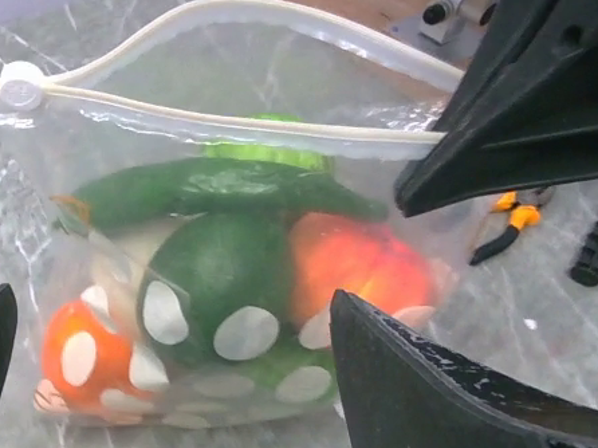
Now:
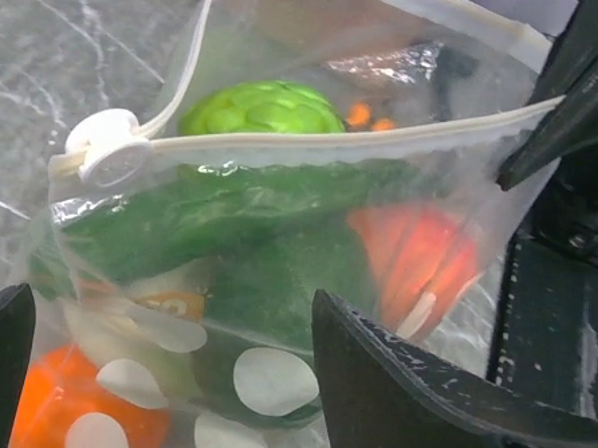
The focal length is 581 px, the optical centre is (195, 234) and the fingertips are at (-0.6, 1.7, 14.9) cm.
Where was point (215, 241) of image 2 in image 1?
[160, 204]
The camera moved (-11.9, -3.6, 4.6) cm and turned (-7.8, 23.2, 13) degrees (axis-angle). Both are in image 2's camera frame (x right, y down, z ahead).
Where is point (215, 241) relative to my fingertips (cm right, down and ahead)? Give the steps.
Same point in image 1: (160, 204)
Lens distortion: small
With the camera's turn undone = (160, 204) rotated by (7.8, -23.2, -13) degrees = (-115, 154)
Disparity in x = -115 − 215 = -330 px
Pixels from centre = -115 − 195 = -310 px
Depth = (focal length × move right − pixels from centre × move ahead) ÷ disparity = (581 × (-11.9) − (-310) × 4.6) ÷ (-330) = (-6913.9 − (-1426)) ÷ (-330) = -5487.9 ÷ (-330) = 16.6 cm
Right of the camera = (x − centre x) × depth ÷ focal length = (215 − 195) × 16.6 ÷ 581 = 0.6 cm
Down from the camera = (y − centre y) × depth ÷ focal length = (241 − 234) × 16.6 ÷ 581 = 0.2 cm
From the fingertips = (right, down, depth) − fingertips = (0.6, 0.2, 16.6) − (-0.6, 1.7, 14.9) = (1.2, -1.5, 1.7) cm
Would the fingertips close on that exact spot? no
